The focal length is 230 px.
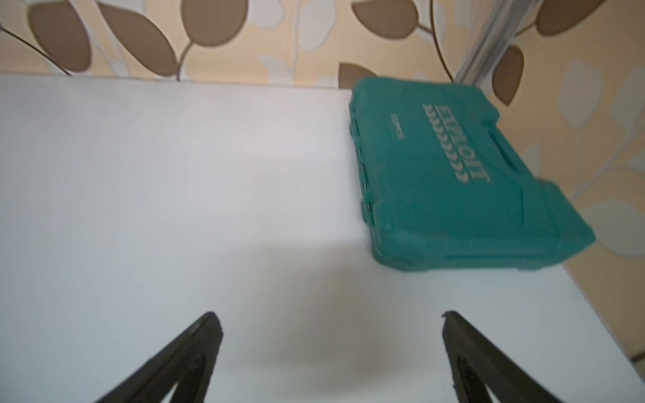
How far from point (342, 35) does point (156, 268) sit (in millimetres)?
376

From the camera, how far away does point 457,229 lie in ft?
0.60

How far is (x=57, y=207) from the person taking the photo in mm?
219

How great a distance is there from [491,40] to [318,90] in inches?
11.07

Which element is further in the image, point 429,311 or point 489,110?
point 489,110

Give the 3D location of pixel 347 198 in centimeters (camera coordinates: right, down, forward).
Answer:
(2.9, -0.3, 26.1)

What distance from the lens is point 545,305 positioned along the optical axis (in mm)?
215

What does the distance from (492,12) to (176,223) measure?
50.2 cm

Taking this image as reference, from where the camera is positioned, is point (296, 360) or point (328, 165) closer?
point (296, 360)

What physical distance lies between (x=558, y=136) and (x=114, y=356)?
0.48 meters

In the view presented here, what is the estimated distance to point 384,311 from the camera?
0.20 meters

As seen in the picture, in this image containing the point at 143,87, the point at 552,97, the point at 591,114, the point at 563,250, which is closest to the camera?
the point at 563,250

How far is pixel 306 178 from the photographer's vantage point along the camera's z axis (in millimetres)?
272

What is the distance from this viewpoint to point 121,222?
8.53 inches

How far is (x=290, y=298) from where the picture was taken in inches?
7.61

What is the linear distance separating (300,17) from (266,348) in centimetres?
38.9

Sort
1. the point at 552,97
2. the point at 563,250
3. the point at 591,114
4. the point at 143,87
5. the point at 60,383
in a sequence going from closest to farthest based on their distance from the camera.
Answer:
the point at 60,383, the point at 563,250, the point at 591,114, the point at 552,97, the point at 143,87

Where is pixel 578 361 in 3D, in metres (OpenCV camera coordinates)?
(0.215, 0.126, 0.189)

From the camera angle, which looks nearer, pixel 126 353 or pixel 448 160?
pixel 126 353

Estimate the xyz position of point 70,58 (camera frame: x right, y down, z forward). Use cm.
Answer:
(-38.2, -20.2, 34.4)

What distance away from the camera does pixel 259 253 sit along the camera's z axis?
8.37 inches

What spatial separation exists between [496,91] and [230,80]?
431mm

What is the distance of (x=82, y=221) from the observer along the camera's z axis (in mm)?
213
